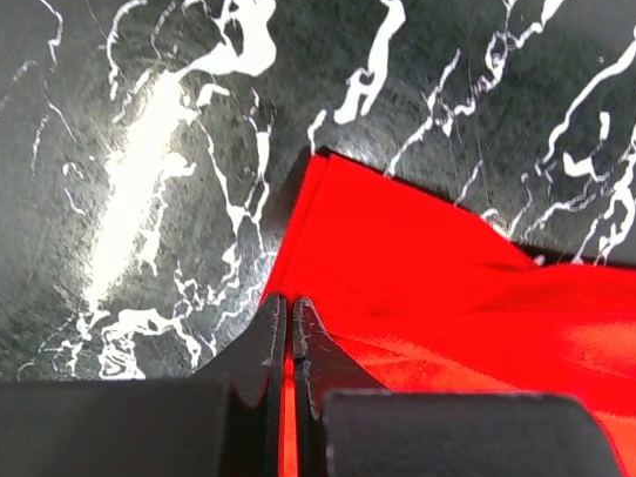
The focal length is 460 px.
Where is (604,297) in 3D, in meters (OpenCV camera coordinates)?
(0.140, 0.029, 0.227)

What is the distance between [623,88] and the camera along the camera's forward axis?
0.683ft

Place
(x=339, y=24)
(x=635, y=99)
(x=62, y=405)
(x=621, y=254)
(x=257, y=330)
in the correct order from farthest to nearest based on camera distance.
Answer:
(x=621, y=254), (x=635, y=99), (x=339, y=24), (x=257, y=330), (x=62, y=405)

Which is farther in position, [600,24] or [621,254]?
[621,254]

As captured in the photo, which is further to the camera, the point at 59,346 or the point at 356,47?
the point at 59,346

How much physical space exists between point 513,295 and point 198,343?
0.508ft

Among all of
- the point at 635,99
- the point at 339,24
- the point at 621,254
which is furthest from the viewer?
the point at 621,254

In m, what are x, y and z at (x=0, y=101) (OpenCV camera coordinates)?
(-0.129, -0.056, 0.180)

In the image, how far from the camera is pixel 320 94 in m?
0.194

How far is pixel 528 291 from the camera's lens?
0.222m

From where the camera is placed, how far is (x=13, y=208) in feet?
0.634

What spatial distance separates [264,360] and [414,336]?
0.462ft

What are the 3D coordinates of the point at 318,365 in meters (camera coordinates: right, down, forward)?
(0.000, 0.024, 0.087)

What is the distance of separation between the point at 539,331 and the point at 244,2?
19.9 centimetres

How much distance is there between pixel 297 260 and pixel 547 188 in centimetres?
12.2

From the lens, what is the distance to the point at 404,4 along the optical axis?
18.7 centimetres

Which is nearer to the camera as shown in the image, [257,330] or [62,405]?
[62,405]

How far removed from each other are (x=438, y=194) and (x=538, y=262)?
65 millimetres

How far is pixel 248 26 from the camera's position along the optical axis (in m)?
0.183

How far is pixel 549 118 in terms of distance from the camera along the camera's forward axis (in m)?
0.209

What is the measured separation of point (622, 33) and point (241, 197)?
0.178 meters

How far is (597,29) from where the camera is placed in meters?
0.199

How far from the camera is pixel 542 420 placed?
3.3 cm
